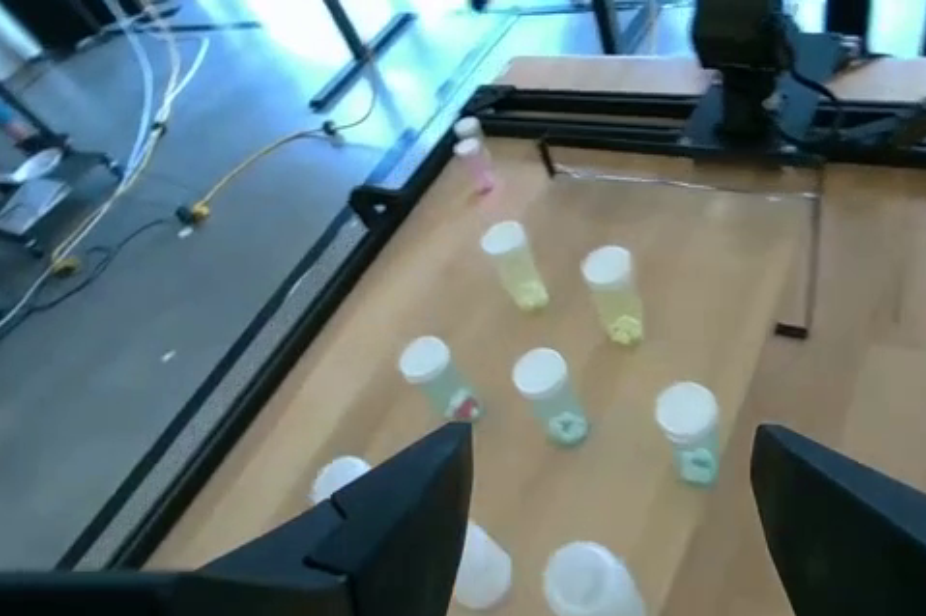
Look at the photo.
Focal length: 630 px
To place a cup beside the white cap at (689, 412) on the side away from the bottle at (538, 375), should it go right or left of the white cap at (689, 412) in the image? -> right
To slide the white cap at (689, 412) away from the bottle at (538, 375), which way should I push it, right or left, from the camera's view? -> right
